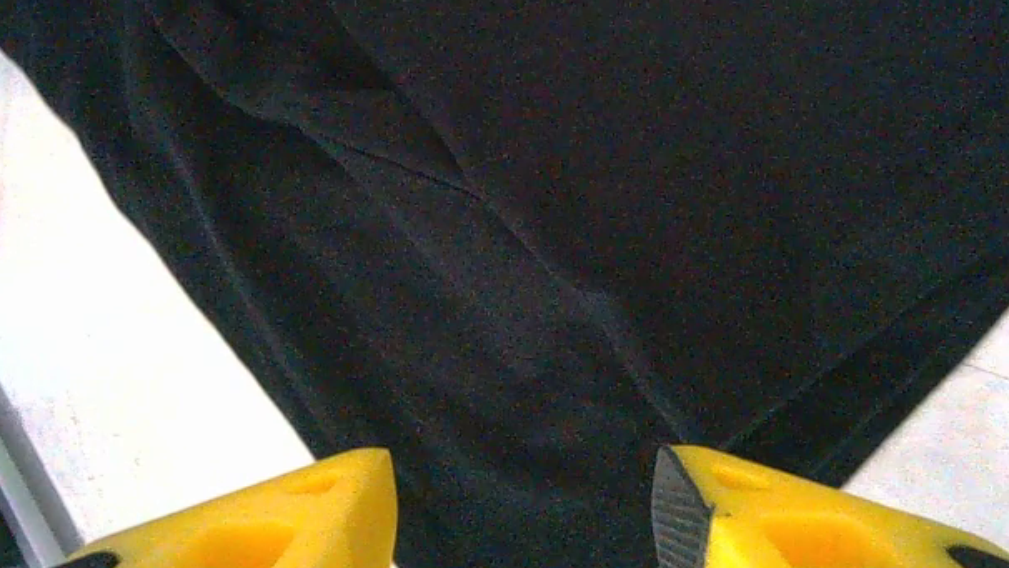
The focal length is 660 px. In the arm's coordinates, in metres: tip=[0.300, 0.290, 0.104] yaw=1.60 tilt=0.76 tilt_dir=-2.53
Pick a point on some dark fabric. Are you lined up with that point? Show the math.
Dark fabric: at (573, 84)
Going straight down, the gripper lands at: (675, 418)
Error right in the image ≈ -0.027 m
Error up in the image ≈ 0.095 m
Image right, in the arm's axes = (cos(yaw), sin(yaw)) = (cos(1.60), sin(1.60)) = (-0.029, 1.000)
Image up, in the arm's axes = (-sin(yaw), cos(yaw)) = (-1.000, -0.029)
Move = error right * image right + error up * image up = -0.027 * (-0.029, 1.000) + 0.095 * (-1.000, -0.029) = (-0.094, -0.030) m
New position = tip + move = (0.300, 0.290) + (-0.094, -0.030) = (0.206, 0.260) m
Length of the move = sqrt((-0.094)^2 + (-0.030)^2) = 0.099 m
Lined up (within 0.02 m)? 0.099 >= 0.02, so no
